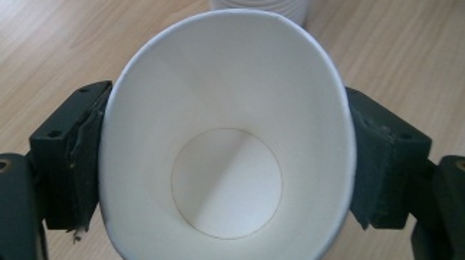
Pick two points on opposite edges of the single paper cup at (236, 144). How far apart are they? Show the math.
Real span: about 6.9 cm
Opposite edges: (101, 144), (354, 144)
Apparent span = 354 - 101 = 253 px
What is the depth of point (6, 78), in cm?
25.8
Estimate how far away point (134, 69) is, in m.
0.095
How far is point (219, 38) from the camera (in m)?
0.100
